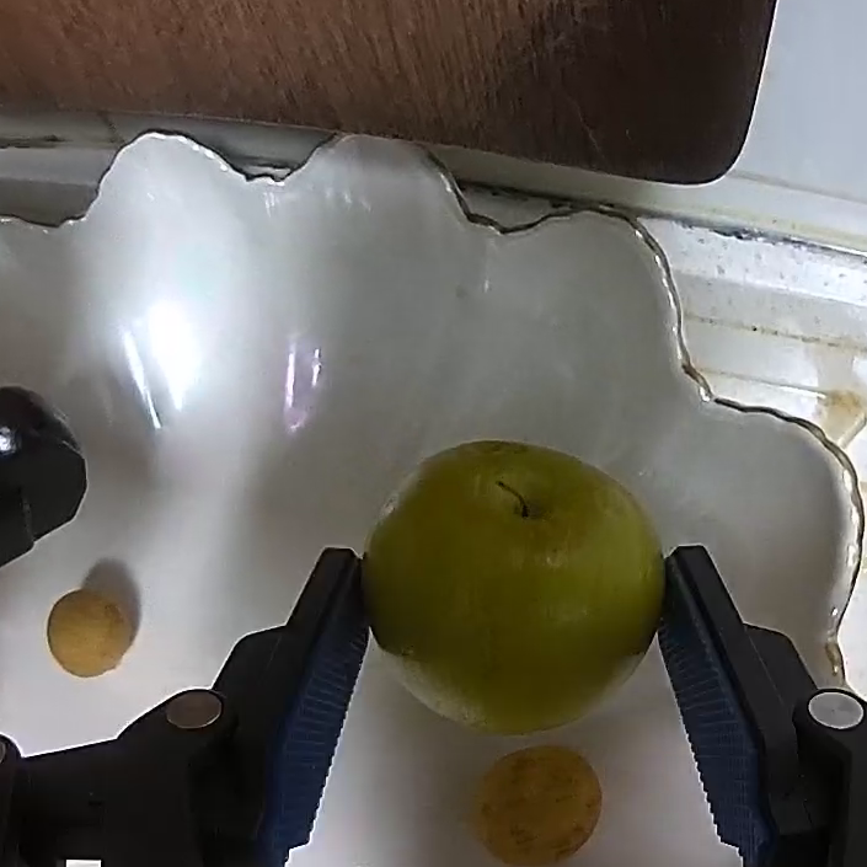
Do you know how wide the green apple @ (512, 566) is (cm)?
Best guess: 4.3 cm.
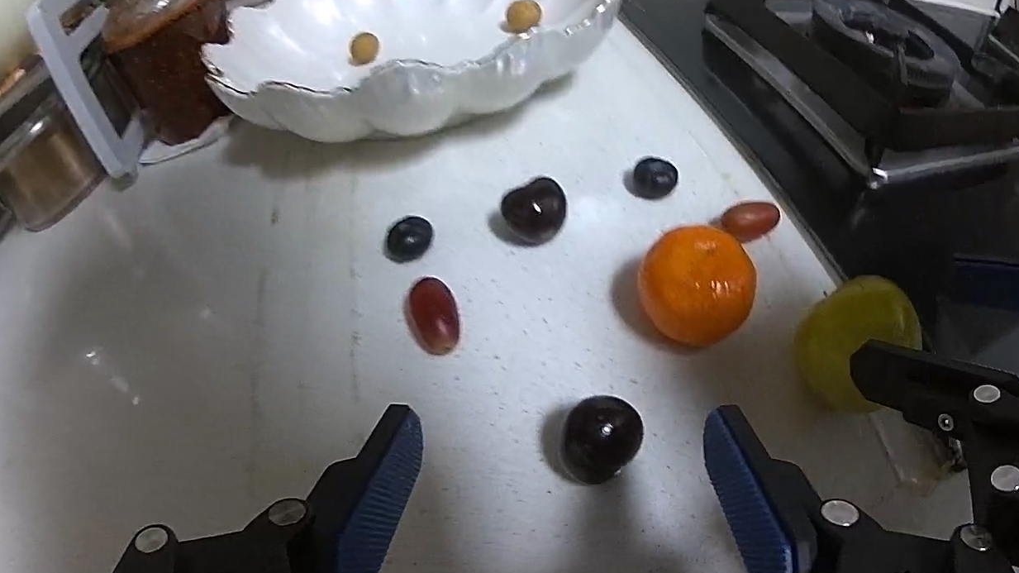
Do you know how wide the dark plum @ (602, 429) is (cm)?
Best guess: 2.8 cm.
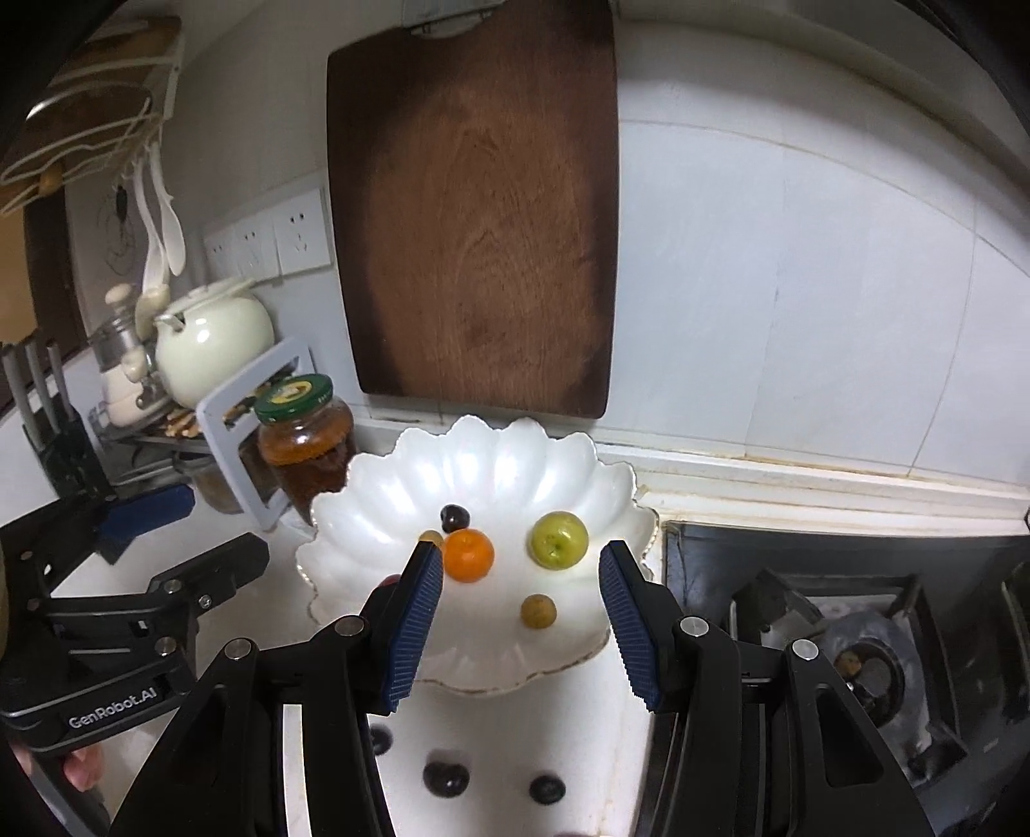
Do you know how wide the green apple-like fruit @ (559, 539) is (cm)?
Best guess: 4.7 cm.
